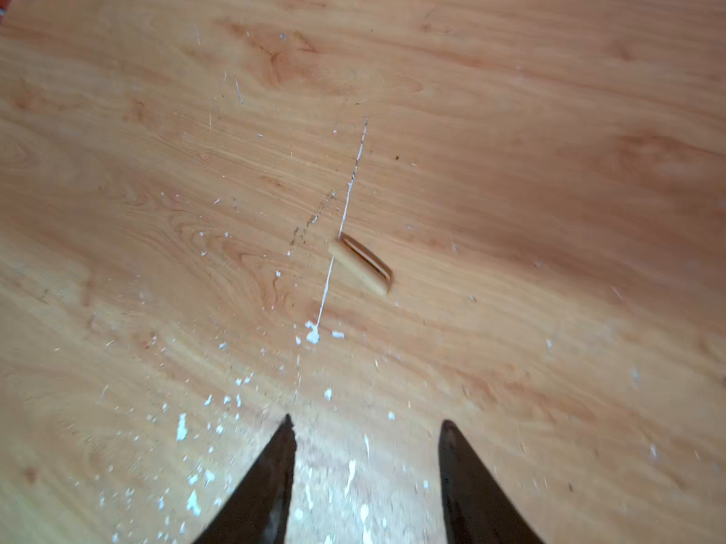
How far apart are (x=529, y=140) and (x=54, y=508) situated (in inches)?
20.14

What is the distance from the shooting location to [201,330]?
10.95 inches

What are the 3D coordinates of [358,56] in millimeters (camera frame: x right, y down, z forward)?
(-4, -182, 271)

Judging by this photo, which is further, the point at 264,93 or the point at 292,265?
the point at 264,93

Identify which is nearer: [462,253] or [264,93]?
[462,253]

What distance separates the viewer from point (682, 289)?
7.69 inches

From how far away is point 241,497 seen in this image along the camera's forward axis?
67 millimetres

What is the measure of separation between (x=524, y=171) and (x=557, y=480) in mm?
198

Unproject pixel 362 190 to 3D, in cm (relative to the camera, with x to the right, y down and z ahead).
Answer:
(-0.1, -6.4, 25.6)

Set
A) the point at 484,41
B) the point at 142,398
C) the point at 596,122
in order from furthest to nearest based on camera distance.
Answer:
the point at 142,398
the point at 484,41
the point at 596,122

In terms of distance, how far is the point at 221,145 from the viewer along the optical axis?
297mm

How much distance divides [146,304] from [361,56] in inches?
11.57

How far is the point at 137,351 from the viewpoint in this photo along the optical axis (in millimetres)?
293

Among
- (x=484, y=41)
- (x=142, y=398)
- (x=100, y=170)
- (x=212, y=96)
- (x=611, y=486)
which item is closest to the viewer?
(x=611, y=486)

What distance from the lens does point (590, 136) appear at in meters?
0.218

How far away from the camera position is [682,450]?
7.36 inches

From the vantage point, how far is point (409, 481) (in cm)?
22.3

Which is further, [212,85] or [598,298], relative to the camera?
[212,85]

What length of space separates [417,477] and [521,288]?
0.145 metres

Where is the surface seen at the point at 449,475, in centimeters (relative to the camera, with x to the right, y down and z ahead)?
(2.2, 4.9, 8.1)

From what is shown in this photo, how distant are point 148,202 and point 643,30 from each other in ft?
1.450

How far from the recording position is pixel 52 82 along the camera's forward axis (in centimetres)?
36.9

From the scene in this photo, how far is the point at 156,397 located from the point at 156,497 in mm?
76
